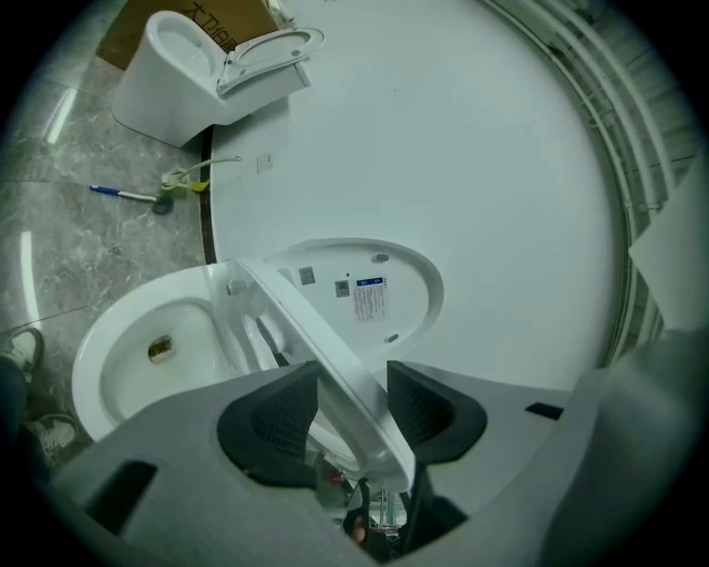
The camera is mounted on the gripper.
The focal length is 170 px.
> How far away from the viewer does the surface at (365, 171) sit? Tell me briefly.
Somewhere near 20.9 inches.
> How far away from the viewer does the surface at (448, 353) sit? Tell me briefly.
Somewhere near 22.9 inches.
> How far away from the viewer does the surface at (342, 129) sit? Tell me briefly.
Somewhere near 20.2 inches.
